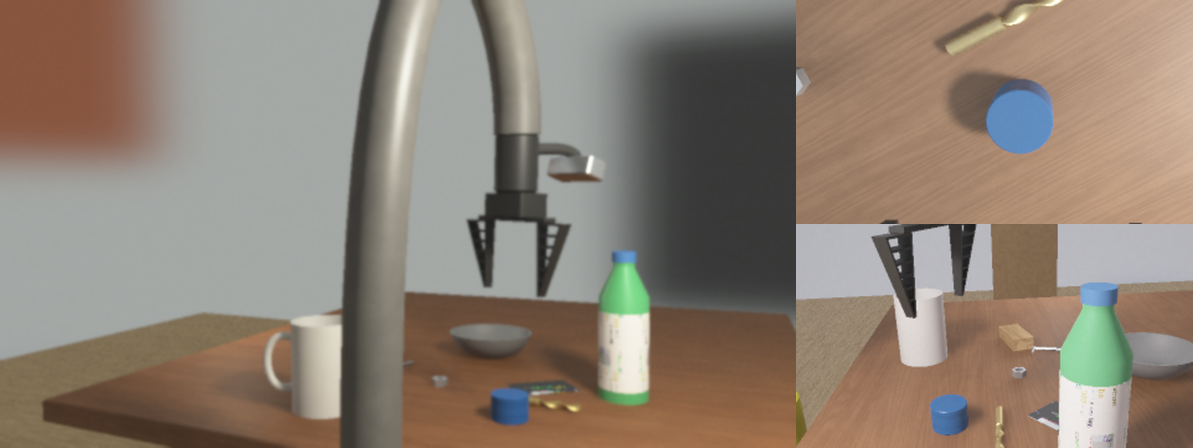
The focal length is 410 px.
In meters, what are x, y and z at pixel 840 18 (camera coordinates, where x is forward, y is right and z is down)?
(0.294, -0.103, -0.063)

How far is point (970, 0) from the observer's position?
278 mm

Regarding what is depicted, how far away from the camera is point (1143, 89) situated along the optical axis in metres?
0.281

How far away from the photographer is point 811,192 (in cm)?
34.0

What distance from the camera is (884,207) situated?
33.7cm

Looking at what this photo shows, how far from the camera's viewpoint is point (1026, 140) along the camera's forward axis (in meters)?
0.271

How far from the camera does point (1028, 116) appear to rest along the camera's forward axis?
26.5cm

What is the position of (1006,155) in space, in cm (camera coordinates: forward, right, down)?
(31.0, 1.0, 3.3)

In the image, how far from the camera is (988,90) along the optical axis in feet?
0.971

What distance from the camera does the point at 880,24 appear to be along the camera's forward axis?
0.957ft

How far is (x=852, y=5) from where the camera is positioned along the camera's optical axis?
29.0 cm
